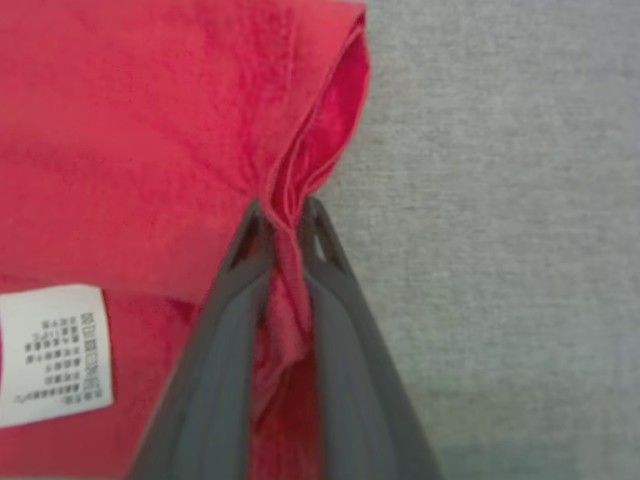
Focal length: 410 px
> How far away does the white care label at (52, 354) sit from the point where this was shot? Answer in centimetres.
10.2 cm
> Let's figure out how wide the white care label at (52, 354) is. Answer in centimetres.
2.8 cm
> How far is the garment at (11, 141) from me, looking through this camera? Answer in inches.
4.3 in
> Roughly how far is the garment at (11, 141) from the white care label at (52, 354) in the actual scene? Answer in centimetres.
5.8 cm
